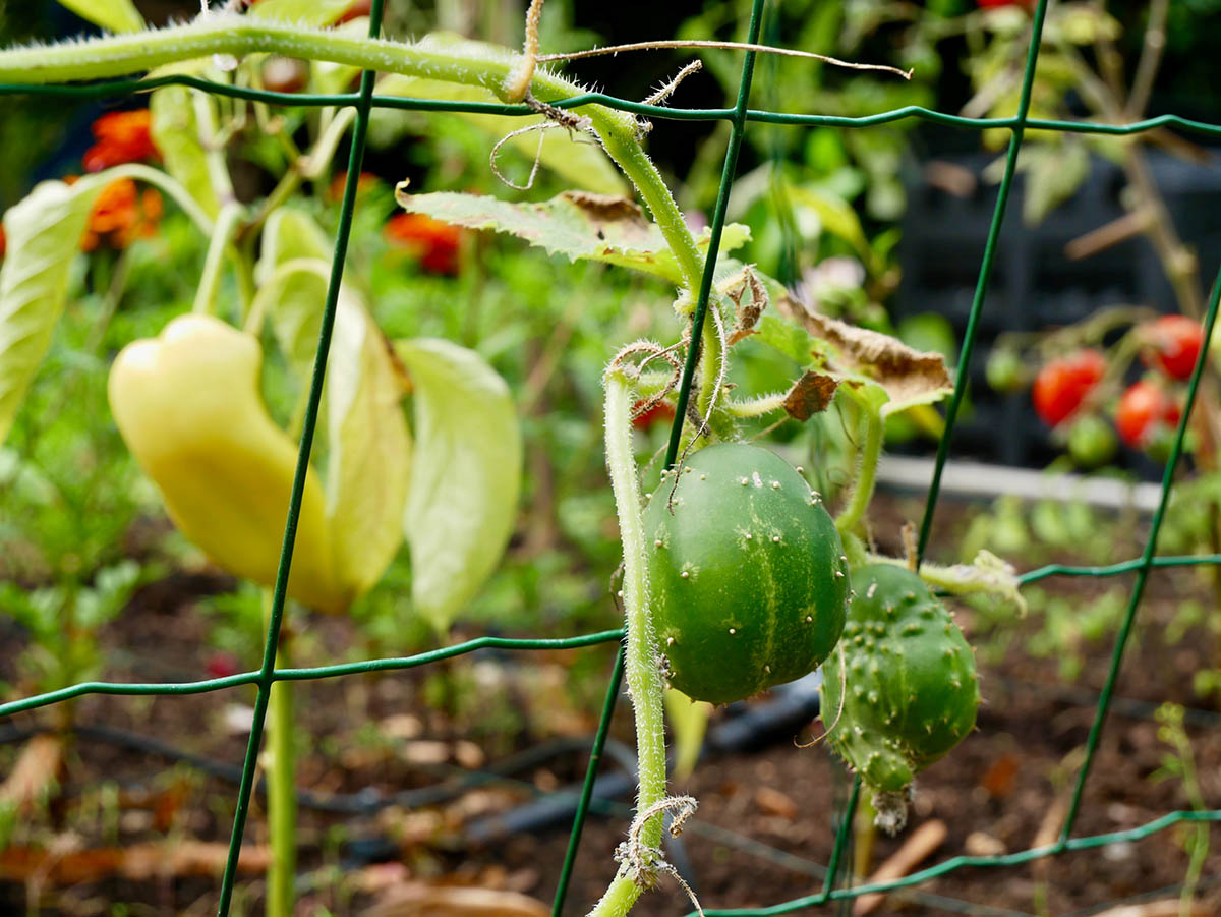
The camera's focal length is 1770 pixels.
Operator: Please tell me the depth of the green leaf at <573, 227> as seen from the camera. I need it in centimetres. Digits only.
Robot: 35.1
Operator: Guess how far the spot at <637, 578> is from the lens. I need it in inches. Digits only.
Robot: 12.3
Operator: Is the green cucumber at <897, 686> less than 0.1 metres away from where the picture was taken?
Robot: No.
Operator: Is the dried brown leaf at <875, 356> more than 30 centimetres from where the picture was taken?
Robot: Yes.
